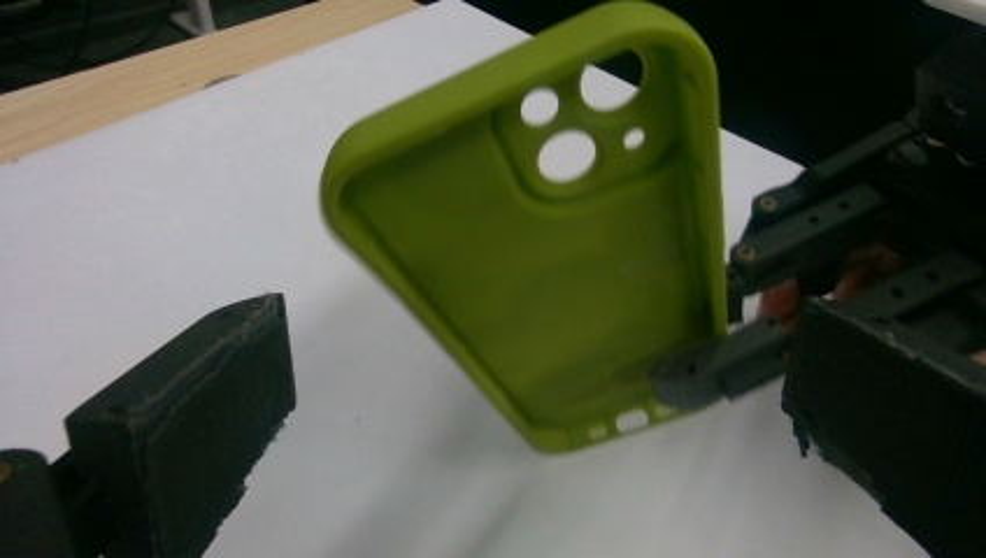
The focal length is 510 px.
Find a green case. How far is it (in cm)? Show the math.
Location: (552, 266)
Opposite edges: (419, 316), (718, 171)
Size in pixels = √((718 - 419)² + (316 - 171)²) = 332 px
True size ≈ 8.1 cm
Depth = focal length × true size / size in pixels = 510 × 8.1 / 332 = 12.4 cm
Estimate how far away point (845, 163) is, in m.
0.163
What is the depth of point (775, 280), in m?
0.165
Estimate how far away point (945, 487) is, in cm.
6.2
